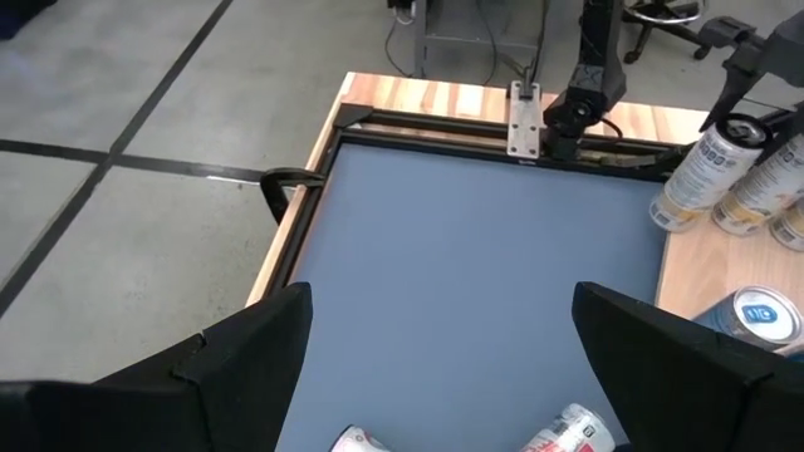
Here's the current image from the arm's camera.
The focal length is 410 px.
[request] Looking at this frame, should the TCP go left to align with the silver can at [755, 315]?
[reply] No
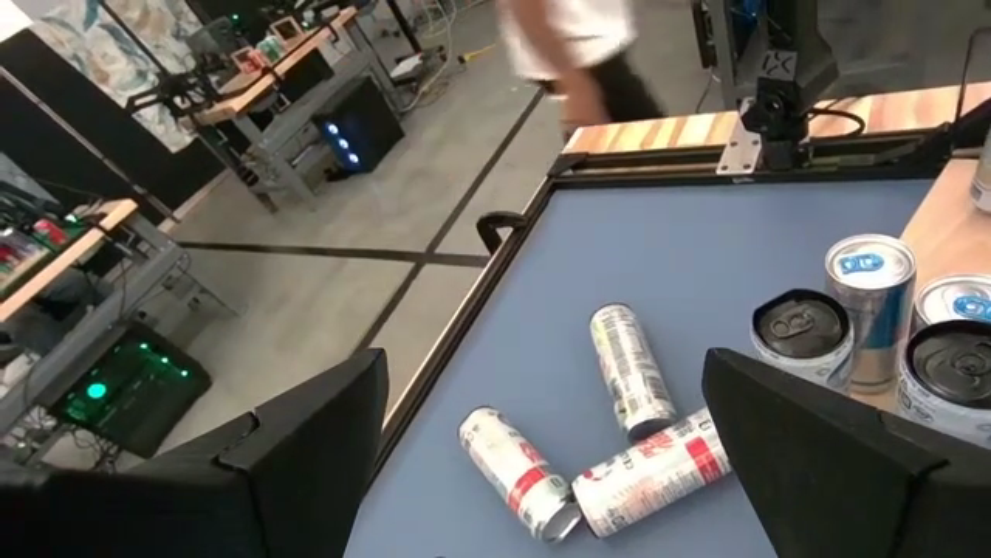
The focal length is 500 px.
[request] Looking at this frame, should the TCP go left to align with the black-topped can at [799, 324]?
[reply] No
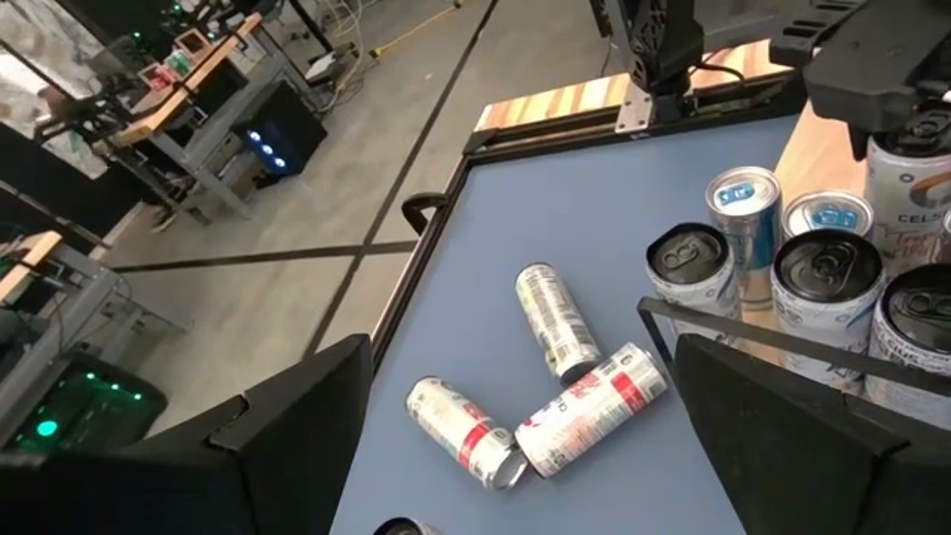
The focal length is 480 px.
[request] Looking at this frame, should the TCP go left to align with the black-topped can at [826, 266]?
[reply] No
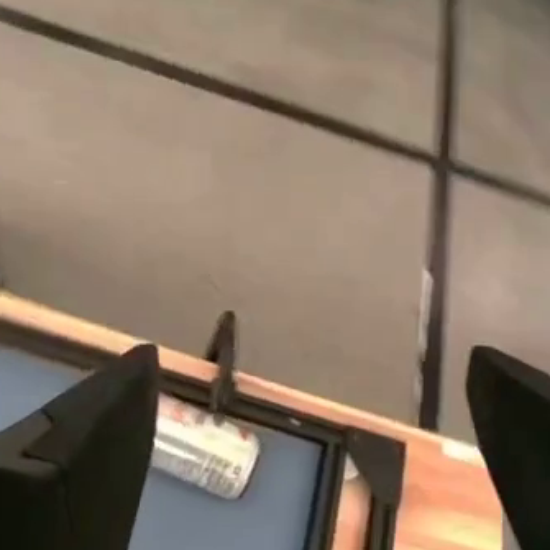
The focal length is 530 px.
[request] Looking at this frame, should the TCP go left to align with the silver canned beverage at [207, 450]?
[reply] Yes
